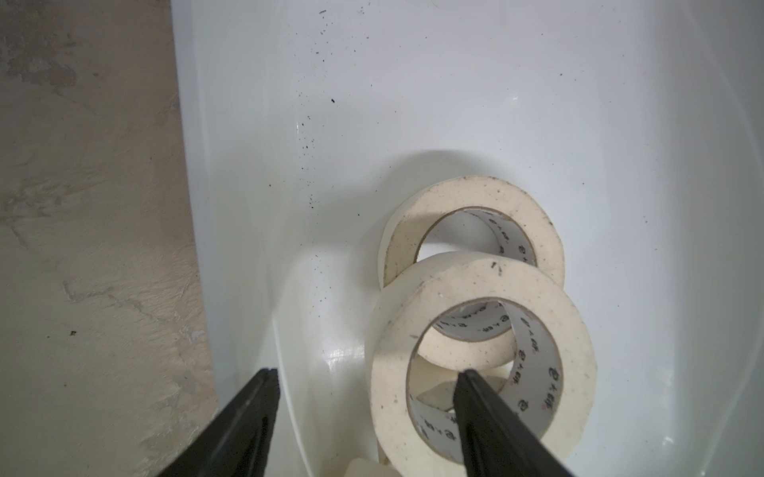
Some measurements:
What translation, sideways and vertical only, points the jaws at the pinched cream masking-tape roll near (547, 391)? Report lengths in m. 0.09 right / 0.05 down
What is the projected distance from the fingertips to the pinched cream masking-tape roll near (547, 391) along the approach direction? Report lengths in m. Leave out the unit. 0.03
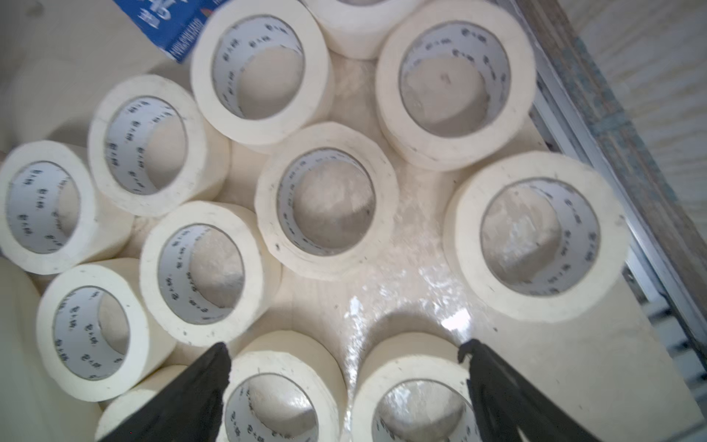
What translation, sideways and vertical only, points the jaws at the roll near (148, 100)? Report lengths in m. 0.18 left / 0.08 up
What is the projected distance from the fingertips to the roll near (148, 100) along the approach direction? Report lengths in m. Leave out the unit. 0.18
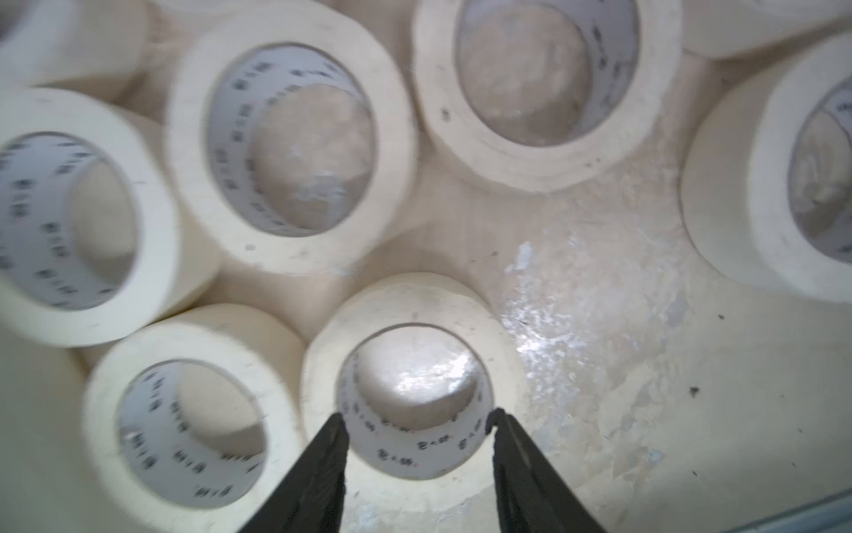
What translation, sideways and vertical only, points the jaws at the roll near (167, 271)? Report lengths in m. 0.13 left / 0.02 up
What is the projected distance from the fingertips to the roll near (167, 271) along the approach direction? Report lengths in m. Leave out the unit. 0.07
